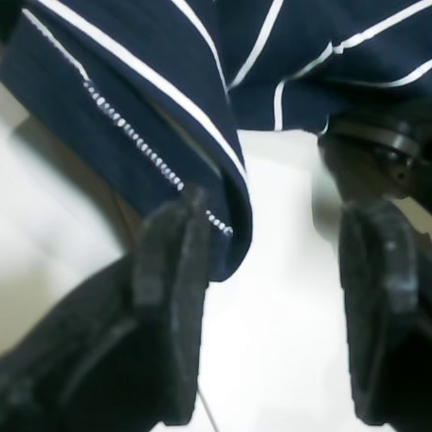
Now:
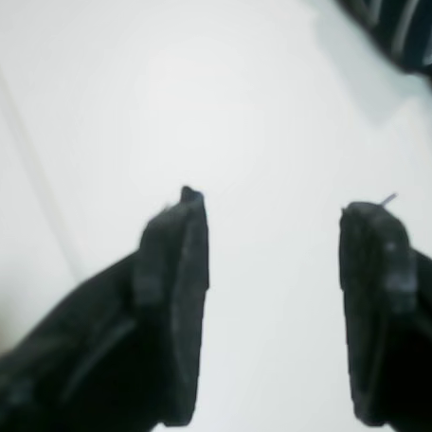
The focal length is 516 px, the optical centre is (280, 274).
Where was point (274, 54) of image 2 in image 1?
out of view
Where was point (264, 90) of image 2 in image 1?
hidden
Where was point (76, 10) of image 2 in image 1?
out of view
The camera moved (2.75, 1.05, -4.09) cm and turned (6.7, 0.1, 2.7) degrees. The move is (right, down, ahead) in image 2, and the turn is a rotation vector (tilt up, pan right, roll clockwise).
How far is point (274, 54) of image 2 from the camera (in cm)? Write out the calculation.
Same point in image 1: out of view, so can't triangulate
Estimated depth: about 31.5 cm
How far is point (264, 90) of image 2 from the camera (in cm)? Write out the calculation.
Same point in image 1: hidden, so can't triangulate
Estimated depth: about 30.4 cm
